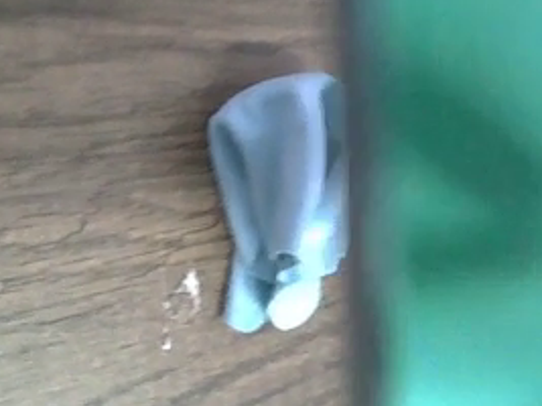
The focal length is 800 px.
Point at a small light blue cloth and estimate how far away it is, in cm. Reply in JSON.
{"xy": [279, 132], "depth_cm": 23.5}
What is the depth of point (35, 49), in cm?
20.3
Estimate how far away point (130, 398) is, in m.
0.217
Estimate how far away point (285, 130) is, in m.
0.235
